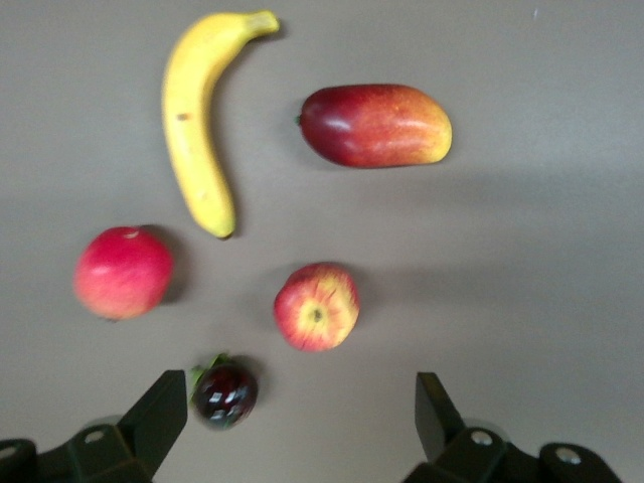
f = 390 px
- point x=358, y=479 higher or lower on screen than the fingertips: lower
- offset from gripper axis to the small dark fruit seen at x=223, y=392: 8.2 cm to the left and 8.7 cm down
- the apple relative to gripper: 0.3 cm to the right, 0.1 cm up and 15.0 cm forward
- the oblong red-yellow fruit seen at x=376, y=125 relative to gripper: 4.8 cm to the right, 14.0 cm up and 13.7 cm forward
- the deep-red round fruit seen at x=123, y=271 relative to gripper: 15.4 cm to the left, 2.8 cm up and 15.3 cm forward
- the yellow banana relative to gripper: 9.5 cm to the left, 15.0 cm up and 16.8 cm forward
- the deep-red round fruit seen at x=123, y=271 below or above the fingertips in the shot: above
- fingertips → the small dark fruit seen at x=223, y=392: 21.6 cm
